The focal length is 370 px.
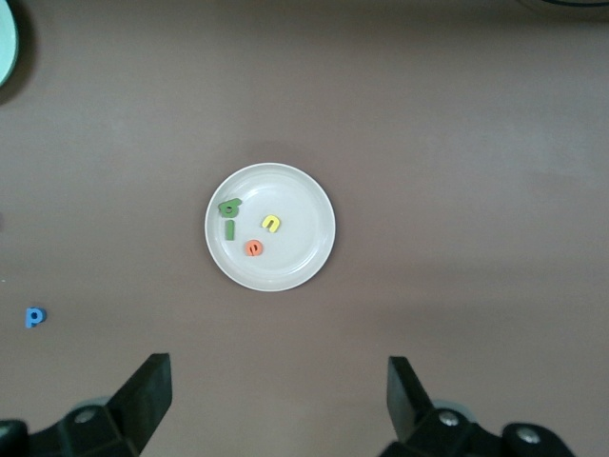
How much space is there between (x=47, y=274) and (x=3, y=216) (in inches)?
4.38

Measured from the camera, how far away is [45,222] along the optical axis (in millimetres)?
577

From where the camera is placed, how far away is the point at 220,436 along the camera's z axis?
2.056 feet

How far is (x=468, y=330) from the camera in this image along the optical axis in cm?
61.6

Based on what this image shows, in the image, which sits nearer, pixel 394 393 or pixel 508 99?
pixel 394 393

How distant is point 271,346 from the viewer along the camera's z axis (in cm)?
61.1

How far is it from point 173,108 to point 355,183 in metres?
0.304

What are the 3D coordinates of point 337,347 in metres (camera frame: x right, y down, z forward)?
(0.051, 0.195, 0.613)

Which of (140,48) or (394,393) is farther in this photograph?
(140,48)

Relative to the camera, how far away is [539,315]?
0.616 m

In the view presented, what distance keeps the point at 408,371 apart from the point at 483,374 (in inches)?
23.41

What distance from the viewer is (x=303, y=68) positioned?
0.561m

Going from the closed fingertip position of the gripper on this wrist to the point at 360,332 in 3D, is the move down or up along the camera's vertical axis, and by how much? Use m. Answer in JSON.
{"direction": "down", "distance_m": 0.111}

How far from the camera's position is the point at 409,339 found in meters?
0.615

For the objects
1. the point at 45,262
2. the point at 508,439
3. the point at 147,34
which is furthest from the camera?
the point at 45,262

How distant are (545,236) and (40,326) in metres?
0.843

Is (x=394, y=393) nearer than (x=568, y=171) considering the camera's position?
Yes

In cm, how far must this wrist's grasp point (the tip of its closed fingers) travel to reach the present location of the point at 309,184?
41.9

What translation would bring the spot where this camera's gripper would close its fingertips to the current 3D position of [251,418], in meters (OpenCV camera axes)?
(-0.083, 0.261, 0.460)

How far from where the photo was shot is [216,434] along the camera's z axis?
0.626 metres

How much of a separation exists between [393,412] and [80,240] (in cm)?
59.7

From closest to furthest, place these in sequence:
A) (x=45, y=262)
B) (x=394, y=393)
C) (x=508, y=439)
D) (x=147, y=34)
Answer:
1. (x=508, y=439)
2. (x=394, y=393)
3. (x=147, y=34)
4. (x=45, y=262)

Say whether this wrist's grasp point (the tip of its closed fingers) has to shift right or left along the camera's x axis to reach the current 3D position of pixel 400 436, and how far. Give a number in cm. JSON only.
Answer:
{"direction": "right", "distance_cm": 4.3}

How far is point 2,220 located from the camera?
0.575m

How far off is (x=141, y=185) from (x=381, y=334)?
1.496 feet

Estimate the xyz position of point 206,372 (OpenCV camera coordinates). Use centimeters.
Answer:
(-16.9, 23.9, 61.3)

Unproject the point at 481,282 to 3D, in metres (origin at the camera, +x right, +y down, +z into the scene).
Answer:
(0.288, 0.087, 0.607)
